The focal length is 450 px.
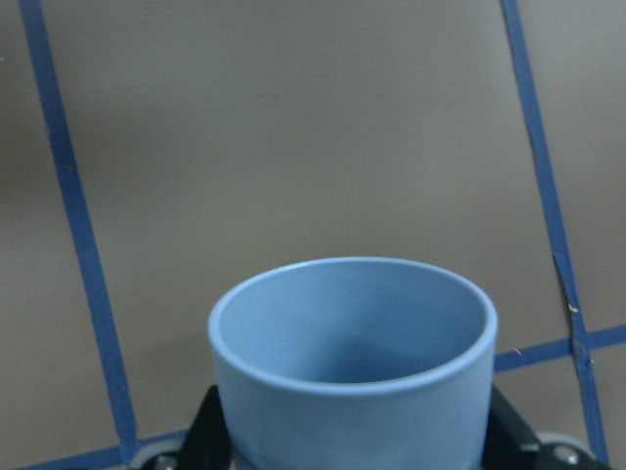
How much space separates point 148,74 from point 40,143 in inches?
2.40

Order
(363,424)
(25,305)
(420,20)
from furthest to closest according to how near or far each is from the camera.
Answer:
1. (420,20)
2. (25,305)
3. (363,424)

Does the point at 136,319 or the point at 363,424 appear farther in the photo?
the point at 136,319

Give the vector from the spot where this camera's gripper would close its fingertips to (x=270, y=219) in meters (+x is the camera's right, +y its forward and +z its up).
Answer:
(-0.034, 0.069, 0.066)

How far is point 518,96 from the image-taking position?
24.3 cm

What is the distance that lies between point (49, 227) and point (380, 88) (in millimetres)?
178

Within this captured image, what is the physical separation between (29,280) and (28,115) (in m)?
0.079

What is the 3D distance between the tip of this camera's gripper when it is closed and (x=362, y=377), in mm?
69

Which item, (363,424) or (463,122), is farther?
(463,122)

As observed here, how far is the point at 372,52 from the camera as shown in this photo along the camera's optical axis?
23.5 centimetres

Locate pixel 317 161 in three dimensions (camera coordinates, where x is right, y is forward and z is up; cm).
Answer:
(0.2, 23.2, 3.9)

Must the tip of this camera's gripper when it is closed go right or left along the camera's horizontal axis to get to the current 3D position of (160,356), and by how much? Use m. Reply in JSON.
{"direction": "left", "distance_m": 0.088}

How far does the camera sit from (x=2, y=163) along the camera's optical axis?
21.5cm

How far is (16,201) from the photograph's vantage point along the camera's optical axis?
21.6 centimetres

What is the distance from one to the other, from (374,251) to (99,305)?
0.454 ft

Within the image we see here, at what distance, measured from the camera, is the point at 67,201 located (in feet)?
0.716

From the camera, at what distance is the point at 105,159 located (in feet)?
0.723

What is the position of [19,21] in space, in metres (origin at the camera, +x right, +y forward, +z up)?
(-0.141, 0.216, 0.104)

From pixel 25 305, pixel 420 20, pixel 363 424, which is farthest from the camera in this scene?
pixel 420 20

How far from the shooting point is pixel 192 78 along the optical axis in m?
0.225

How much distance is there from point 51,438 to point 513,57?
0.997ft

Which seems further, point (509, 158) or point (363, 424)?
point (509, 158)

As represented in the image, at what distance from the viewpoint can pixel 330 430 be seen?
5.13 inches

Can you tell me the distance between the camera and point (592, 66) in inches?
9.77

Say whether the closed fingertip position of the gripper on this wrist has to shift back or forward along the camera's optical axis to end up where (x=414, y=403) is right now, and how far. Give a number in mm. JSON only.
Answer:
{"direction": "back", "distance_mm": 21}

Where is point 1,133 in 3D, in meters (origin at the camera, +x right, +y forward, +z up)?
(-0.149, 0.215, 0.049)

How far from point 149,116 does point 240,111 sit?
44 mm
